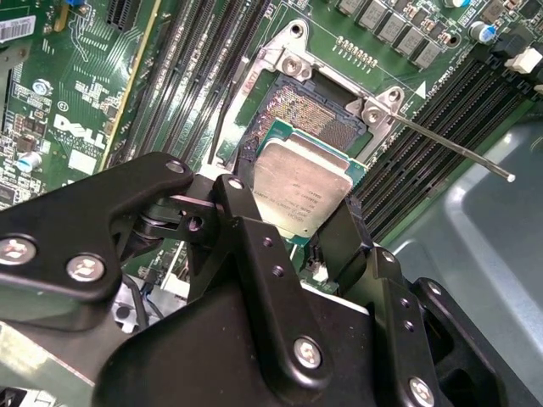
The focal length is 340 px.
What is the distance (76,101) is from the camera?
165 millimetres

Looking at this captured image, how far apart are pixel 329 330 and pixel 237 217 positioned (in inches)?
1.49

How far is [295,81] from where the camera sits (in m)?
0.16

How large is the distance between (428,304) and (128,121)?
145 millimetres

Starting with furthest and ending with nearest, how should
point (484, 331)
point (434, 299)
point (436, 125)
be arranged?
point (436, 125)
point (484, 331)
point (434, 299)

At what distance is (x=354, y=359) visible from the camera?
7.7cm

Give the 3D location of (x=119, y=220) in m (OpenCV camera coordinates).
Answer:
(-0.036, 0.005, 0.081)

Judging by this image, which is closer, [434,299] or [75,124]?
[434,299]

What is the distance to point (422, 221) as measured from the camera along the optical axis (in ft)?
0.65

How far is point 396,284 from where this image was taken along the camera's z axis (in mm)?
103

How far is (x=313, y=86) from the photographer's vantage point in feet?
0.52

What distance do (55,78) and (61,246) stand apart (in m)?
0.13

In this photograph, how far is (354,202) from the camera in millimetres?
151

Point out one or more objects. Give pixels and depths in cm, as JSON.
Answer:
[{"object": "cpu", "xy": [299, 187], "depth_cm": 14.8}, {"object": "locking lever", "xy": [450, 146], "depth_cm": 12.3}]

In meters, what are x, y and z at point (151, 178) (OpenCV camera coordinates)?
(-0.034, -0.006, 0.095)

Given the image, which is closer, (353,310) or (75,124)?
(353,310)

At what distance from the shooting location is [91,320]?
0.198ft

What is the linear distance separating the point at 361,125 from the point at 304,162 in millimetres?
42
